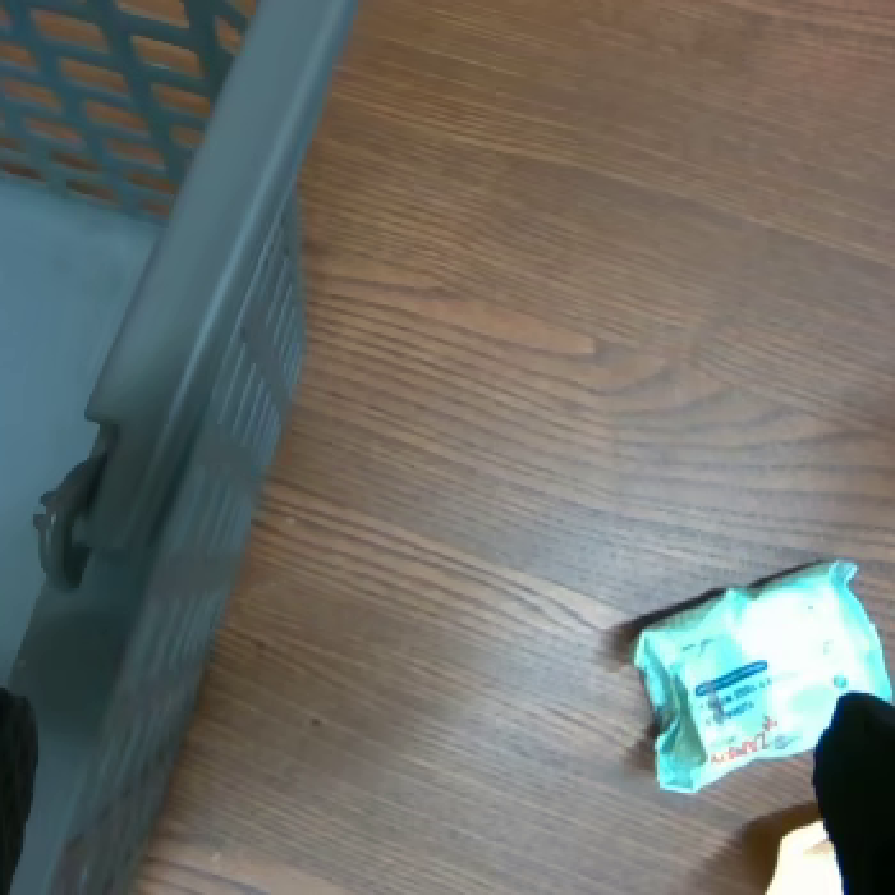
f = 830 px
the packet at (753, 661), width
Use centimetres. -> 10.5
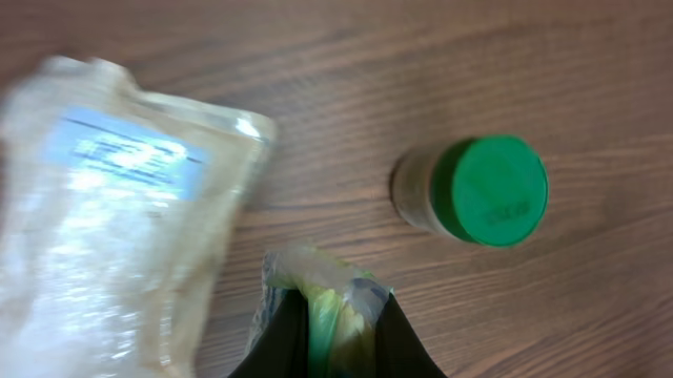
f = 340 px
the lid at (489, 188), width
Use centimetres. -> 7.0
